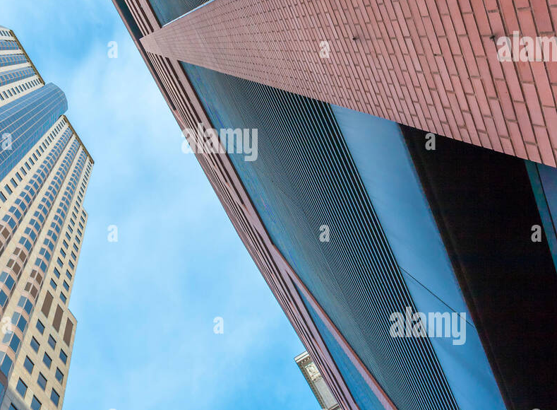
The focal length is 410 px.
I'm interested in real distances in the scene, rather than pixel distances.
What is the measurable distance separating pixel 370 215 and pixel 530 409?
5.28 meters

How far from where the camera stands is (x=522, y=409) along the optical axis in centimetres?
907

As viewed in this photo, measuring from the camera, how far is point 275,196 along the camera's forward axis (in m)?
22.7

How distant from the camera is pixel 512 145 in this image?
3955 millimetres

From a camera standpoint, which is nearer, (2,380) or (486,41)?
(486,41)

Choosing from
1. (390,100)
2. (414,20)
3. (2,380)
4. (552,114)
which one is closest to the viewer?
(552,114)

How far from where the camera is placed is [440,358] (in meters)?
12.4

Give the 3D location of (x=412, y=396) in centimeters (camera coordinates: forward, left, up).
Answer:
(1800, -515, -753)

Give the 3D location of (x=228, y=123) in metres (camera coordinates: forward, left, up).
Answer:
(25.99, 3.29, 5.28)

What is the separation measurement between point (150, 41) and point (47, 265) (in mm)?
35116

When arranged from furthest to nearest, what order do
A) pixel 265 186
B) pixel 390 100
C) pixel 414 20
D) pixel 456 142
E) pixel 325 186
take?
pixel 265 186, pixel 325 186, pixel 456 142, pixel 390 100, pixel 414 20

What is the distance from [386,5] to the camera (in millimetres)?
4814

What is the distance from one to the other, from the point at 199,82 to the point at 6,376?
29.3 meters

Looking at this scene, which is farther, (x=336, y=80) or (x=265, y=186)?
(x=265, y=186)

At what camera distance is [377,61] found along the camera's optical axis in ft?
18.1

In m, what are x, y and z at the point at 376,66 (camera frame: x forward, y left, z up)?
(5.58, -1.26, 1.85)

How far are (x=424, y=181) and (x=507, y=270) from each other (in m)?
1.92

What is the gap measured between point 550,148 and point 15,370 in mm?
43312

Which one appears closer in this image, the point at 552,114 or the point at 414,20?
the point at 552,114

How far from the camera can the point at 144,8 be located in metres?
30.4

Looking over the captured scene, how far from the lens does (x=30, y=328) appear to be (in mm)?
40283

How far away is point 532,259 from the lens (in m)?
7.04

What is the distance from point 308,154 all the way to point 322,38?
835 cm
